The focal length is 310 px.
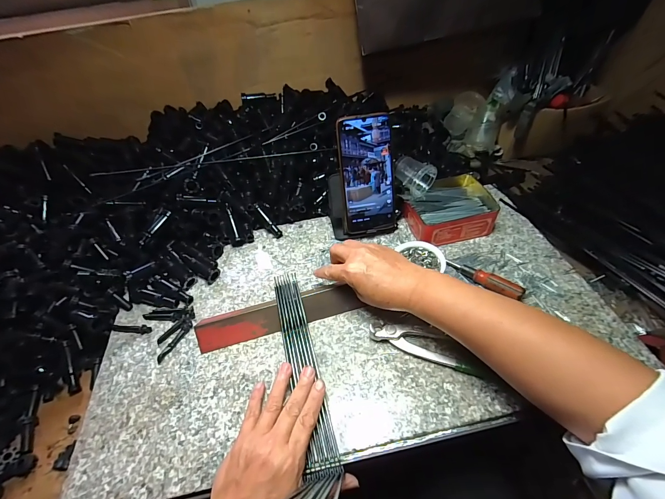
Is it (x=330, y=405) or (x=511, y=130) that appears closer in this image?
(x=330, y=405)

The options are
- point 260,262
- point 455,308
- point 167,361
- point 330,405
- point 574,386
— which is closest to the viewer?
point 574,386

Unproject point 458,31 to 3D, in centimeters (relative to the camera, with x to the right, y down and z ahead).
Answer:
(20.2, -35.0, 49.8)

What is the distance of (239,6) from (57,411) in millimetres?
651

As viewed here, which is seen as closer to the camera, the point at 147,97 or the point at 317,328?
the point at 317,328

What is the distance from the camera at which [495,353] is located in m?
0.28

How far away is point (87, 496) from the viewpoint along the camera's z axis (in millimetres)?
305

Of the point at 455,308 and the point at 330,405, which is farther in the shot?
the point at 330,405

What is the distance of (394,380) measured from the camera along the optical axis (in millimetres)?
352

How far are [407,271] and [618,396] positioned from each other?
0.19m

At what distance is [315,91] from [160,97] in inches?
11.55

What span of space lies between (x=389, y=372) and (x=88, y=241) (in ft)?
1.56

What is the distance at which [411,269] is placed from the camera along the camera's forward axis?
0.35 metres

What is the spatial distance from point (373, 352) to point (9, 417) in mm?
446

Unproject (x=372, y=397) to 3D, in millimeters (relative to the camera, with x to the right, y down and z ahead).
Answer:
(45, 162, 341)

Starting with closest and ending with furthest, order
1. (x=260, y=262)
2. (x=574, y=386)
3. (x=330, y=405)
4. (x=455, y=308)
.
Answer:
(x=574, y=386)
(x=455, y=308)
(x=330, y=405)
(x=260, y=262)

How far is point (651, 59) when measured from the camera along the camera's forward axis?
0.57 metres

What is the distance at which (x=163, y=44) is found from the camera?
531mm

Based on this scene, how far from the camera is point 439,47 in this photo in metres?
0.62

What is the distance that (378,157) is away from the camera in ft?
1.48

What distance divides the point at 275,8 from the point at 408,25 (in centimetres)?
22.8

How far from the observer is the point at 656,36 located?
1.824 feet

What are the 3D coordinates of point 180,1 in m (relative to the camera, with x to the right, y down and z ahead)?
(-0.278, -0.456, 0.573)
